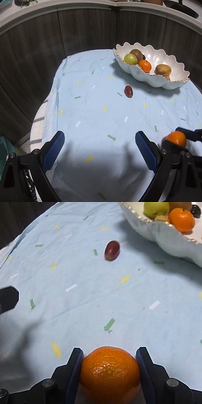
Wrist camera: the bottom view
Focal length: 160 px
Prompt: Estimate the distance from the camera to the point at (141, 381). [cm]
Response: Around 9.5 centimetres.

Prompt: Find the distance between the large orange at (110, 377) and the camera. [cm]
Response: 9.2 centimetres.

Prompt: The point at (42, 235) is further than the point at (49, 371) by how much, in cm?
Response: It's 13.9 centimetres deeper.

Prompt: The point at (67, 343) and the red grape at (112, 250): which one is nearer to the camera?
Response: That's the point at (67, 343).

Prompt: Find the real distance, not the image one, between the large orange at (110, 377) and the red grape at (112, 250). [cm]
Response: Just about 16.2 centimetres.

